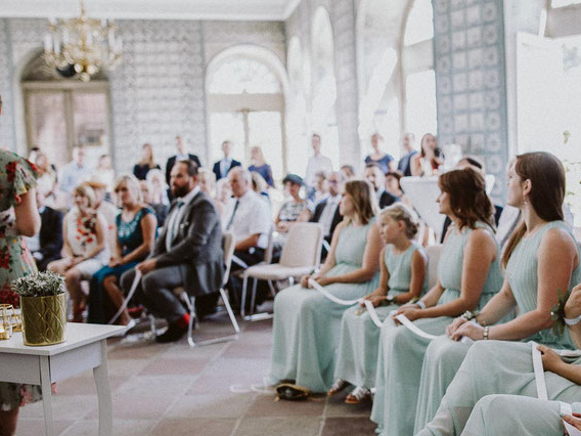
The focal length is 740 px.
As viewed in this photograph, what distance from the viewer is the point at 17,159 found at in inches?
132

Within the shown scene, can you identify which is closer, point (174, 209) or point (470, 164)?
point (470, 164)

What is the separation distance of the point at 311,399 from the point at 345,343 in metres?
0.41

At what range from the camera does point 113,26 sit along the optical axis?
1145 cm

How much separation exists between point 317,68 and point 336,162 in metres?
1.75

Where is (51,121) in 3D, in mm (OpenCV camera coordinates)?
(-4662, -1893, 15076)

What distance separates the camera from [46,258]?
7616 millimetres

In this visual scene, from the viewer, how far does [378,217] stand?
14.5ft

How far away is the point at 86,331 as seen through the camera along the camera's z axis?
2697 millimetres

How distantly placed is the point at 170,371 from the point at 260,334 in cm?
128

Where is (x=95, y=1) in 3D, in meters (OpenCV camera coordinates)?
(-3.75, -4.19, 14.85)

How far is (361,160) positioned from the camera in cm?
1075

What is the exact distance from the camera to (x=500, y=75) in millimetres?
7650

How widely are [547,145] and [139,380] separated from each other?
532 cm

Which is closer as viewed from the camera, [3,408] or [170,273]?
[3,408]

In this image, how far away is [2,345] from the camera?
8.29 feet

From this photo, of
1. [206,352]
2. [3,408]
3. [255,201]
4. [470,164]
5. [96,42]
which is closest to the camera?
[3,408]

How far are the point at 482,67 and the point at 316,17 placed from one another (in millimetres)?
5264

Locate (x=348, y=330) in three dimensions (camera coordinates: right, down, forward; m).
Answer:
(0.34, 0.65, 4.29)

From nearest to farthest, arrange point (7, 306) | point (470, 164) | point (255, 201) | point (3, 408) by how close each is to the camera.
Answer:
point (7, 306) < point (3, 408) < point (470, 164) < point (255, 201)

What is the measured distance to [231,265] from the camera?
7.39 metres

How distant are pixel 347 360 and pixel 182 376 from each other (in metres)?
1.35

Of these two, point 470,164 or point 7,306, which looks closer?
point 7,306
